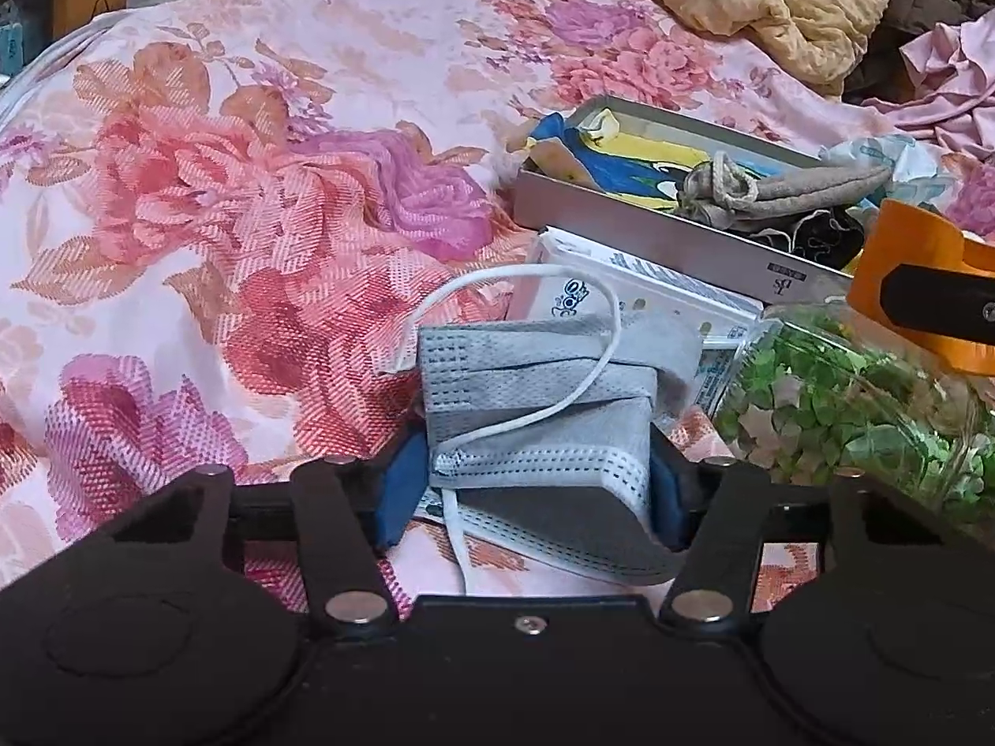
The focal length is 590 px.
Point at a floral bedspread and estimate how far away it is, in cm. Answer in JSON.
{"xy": [184, 259], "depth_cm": 15.2}
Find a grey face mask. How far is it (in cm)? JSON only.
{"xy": [556, 490], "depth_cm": 12.1}
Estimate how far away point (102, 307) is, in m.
0.127
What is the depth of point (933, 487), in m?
0.154
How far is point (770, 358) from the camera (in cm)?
19.9
